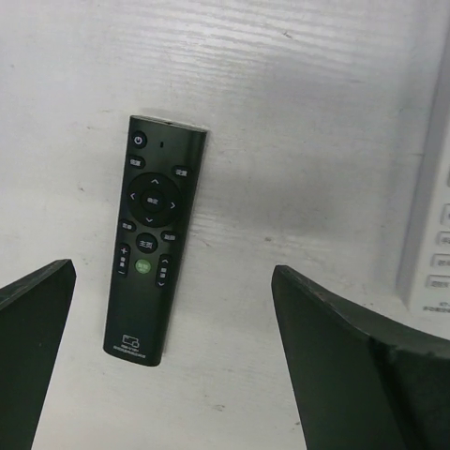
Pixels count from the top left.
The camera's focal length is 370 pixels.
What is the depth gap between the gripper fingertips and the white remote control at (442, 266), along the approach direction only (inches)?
0.5 inches
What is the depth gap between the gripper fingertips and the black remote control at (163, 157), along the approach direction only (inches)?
2.5 inches
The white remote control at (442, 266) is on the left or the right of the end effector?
Right
